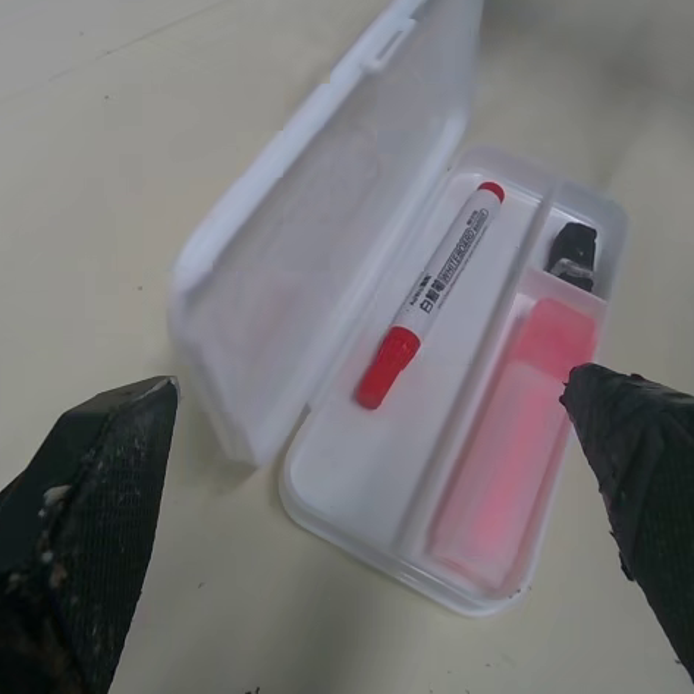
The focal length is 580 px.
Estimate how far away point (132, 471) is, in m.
0.081
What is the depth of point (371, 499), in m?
0.192
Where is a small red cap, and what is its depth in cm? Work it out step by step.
Location: (399, 345)
Edge pixels: (364, 405), (408, 331)
Apparent size = √((408 - 364)² + (405 - 331)²) = 86 px
Real size ≈ 3.3 cm
Distance from the camera = focal length · real size / apparent size = 580 · 3.3 / 86 = 22.3 cm
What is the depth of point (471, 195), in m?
0.263
